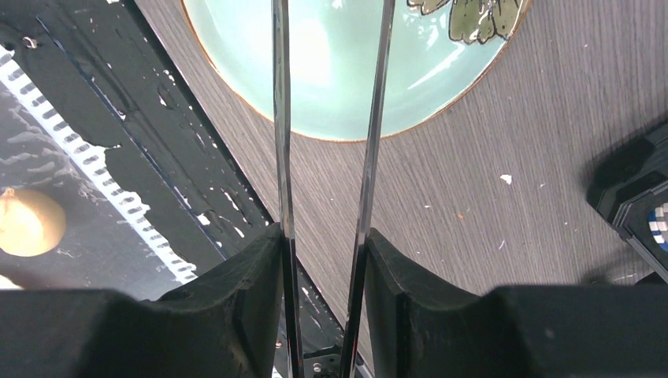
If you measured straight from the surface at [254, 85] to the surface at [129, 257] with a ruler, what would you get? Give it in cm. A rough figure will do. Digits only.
24

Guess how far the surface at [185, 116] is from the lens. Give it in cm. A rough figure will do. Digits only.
26

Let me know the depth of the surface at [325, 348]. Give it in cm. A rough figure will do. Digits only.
39

